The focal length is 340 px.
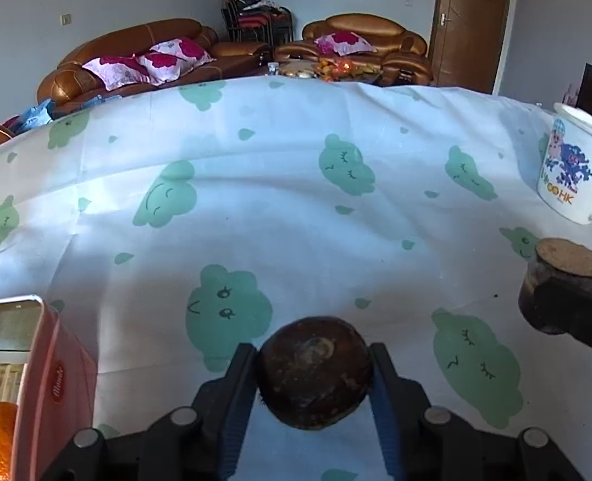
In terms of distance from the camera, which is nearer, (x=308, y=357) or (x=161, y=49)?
(x=308, y=357)

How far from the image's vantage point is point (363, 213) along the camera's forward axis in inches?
8.95

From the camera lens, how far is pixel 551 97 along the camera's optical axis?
2.18 m

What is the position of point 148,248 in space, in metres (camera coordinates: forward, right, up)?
(0.204, -0.096, -0.004)

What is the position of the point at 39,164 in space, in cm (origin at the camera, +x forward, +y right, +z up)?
(23.4, -23.2, 7.4)

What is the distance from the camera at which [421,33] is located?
323.7 centimetres

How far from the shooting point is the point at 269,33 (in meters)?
3.25

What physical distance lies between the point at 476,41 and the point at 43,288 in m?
4.44

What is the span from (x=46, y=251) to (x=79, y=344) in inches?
4.73

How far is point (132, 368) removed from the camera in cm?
13.8

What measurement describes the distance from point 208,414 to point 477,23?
4453 mm

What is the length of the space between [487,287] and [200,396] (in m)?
0.17

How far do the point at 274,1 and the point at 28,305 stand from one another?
4.48 meters

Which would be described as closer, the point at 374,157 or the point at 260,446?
the point at 260,446

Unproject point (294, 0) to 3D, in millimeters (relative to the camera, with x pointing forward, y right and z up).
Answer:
(3367, -50, 2956)

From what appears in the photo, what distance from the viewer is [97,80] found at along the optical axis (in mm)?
1783

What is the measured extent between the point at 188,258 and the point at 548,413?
0.22 meters

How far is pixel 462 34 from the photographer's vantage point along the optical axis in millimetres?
3094

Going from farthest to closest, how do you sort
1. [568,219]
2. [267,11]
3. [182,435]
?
1. [267,11]
2. [568,219]
3. [182,435]

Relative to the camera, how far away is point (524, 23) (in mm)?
2489

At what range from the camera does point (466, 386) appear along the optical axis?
132 mm

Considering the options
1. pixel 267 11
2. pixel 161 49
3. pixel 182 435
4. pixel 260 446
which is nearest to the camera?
pixel 182 435

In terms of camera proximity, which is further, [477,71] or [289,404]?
[477,71]
